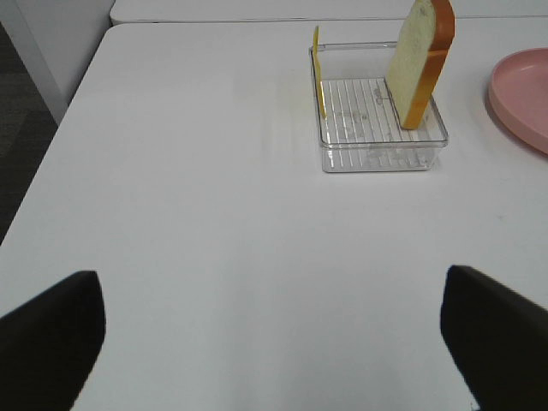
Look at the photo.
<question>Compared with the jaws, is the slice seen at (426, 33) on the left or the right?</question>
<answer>right</answer>
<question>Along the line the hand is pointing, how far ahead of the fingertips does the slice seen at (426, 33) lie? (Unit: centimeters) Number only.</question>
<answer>37.2</answer>
